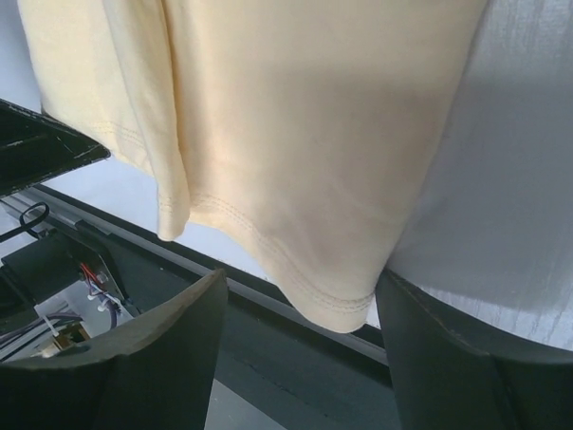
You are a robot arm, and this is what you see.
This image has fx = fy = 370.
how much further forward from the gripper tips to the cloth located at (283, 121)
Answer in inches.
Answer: 1.3
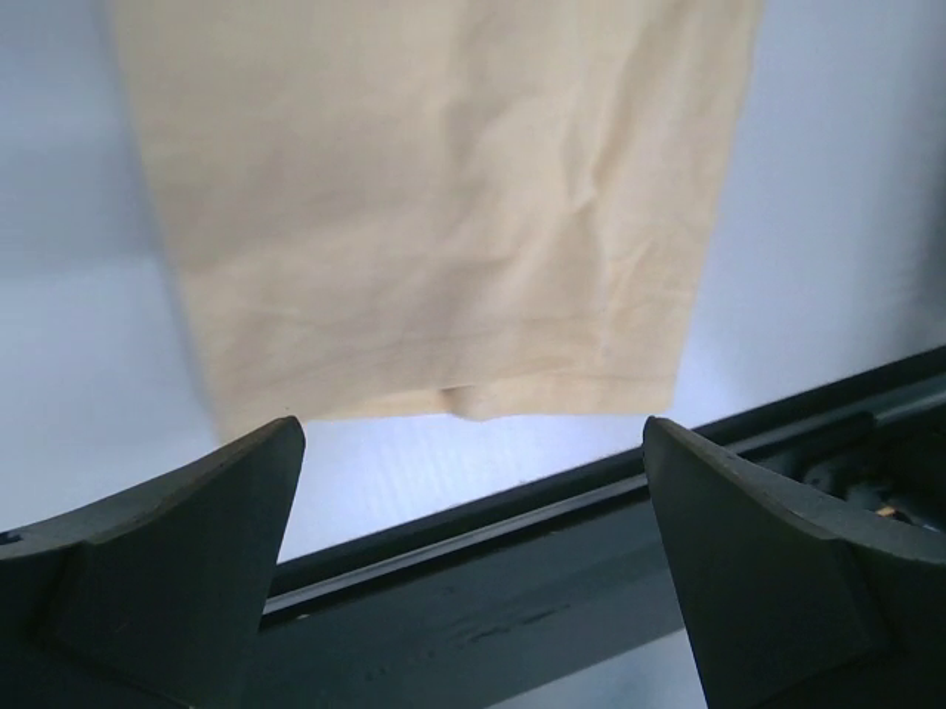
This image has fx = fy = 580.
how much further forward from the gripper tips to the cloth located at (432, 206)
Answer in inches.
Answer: 4.4
